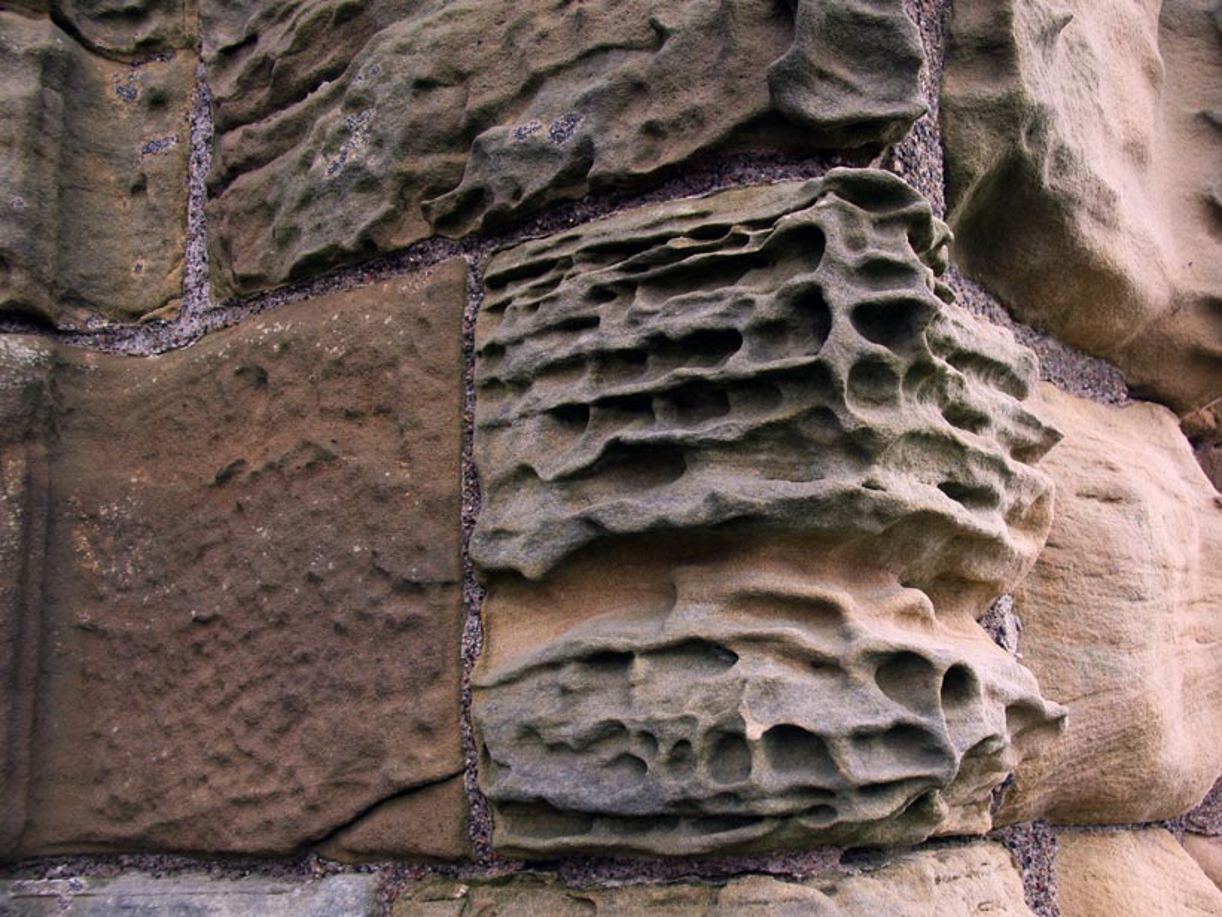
Edge to edge, the eroded sandstone block at 750,527 spans 279 mm.
From the lens, the eroded sandstone block at 750,527 is about 920 mm away.
